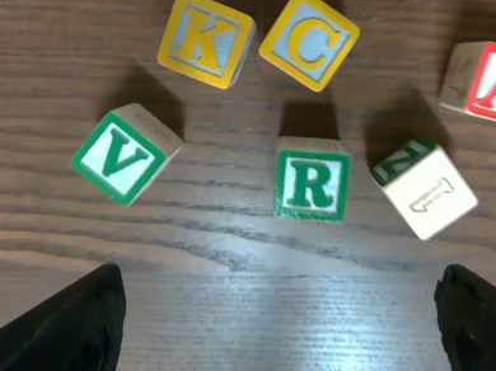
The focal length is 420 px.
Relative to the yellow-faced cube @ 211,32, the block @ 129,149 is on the left in the image.
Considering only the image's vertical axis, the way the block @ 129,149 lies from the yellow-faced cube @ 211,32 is down.
